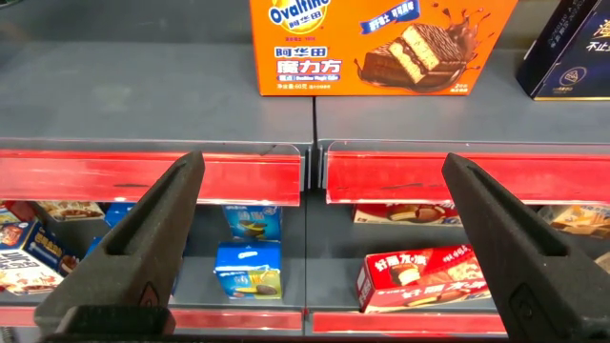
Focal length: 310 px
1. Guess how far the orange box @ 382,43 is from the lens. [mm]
It's roughly 232 millimetres from the lens.
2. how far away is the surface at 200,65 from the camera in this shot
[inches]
Looks like 11.6 inches.
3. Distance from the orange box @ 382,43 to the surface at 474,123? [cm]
~9.8 centimetres
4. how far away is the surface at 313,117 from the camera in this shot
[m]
0.252 metres from the camera.
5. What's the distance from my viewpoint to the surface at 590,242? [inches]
Roughly 25.0 inches from the viewpoint.
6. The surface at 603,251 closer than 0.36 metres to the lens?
no
